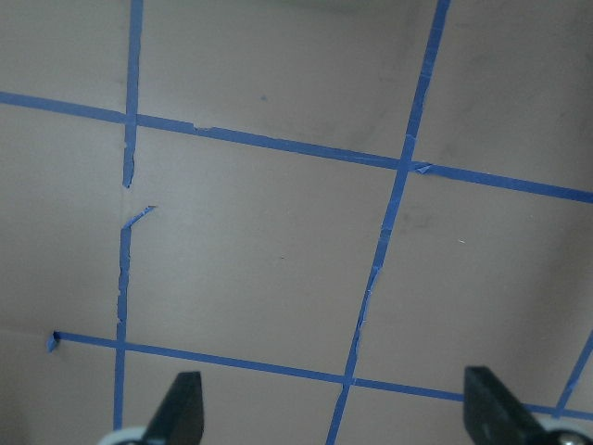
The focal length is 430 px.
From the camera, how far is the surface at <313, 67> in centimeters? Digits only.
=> 35.9
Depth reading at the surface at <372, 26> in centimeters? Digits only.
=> 34.8
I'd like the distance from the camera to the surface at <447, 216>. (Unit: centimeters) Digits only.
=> 40.0
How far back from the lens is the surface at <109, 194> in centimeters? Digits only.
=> 39.9
